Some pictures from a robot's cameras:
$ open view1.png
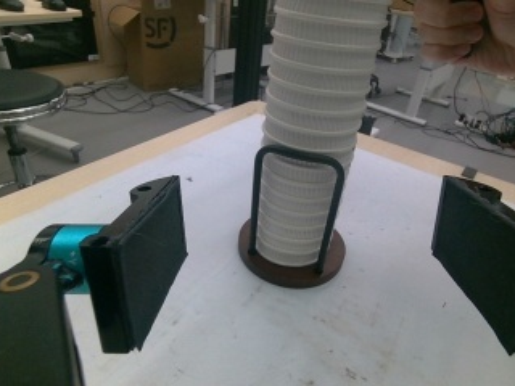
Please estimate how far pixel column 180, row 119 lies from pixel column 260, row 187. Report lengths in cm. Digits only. 201
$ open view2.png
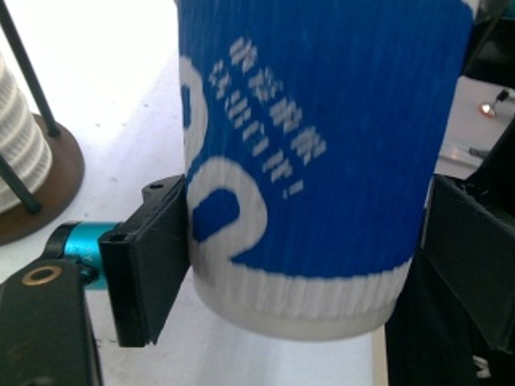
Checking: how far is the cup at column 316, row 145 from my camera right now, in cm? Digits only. 7
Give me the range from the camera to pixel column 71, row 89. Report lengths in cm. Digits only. 30
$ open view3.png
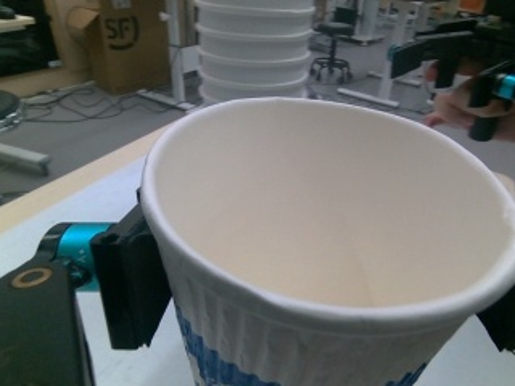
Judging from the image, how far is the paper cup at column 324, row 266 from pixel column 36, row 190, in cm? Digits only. 48
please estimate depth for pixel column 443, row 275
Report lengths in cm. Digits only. 8
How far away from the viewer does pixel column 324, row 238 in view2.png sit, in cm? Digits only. 7
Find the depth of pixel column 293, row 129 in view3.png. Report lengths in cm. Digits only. 10
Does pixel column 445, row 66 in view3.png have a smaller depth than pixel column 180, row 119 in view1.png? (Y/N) Y
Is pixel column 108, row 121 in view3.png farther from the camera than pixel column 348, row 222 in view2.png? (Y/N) Y
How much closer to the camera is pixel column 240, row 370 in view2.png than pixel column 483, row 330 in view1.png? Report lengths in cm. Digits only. 9
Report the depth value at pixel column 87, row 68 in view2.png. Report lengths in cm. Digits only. 32
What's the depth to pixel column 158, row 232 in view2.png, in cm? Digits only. 8
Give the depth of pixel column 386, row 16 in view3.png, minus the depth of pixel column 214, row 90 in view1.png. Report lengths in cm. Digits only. 201
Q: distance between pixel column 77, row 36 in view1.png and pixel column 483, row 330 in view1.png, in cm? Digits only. 285
